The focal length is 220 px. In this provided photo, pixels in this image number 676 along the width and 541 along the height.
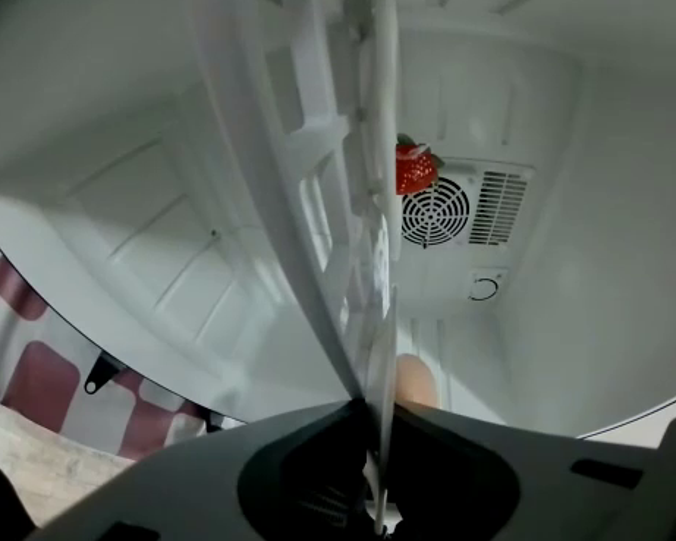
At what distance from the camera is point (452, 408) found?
0.685 feet

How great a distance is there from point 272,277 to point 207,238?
119mm

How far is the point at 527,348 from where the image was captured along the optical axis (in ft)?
0.639

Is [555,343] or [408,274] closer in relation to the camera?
[555,343]

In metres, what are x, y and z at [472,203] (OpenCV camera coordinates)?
(0.131, -0.070, 0.192)

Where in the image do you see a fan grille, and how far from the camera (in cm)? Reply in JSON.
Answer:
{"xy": [434, 211], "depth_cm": 20.2}

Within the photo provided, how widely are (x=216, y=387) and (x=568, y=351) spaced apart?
39.1 cm

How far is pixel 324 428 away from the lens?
2.77 inches

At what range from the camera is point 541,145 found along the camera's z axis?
0.136m

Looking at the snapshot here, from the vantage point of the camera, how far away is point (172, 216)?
7.96 inches

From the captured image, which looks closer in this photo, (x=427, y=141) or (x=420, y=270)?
(x=427, y=141)

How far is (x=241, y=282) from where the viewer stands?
1.010 ft

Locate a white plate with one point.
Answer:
(343,188)

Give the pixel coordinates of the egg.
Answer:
(417, 381)

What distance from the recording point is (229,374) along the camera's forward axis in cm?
26.8

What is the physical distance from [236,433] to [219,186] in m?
0.257

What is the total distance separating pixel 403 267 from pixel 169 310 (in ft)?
0.872

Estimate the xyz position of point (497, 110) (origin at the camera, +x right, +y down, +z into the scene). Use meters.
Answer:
(0.123, -0.136, 0.134)

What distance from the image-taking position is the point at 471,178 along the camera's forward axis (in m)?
0.178

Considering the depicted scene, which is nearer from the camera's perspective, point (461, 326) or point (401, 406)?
point (401, 406)
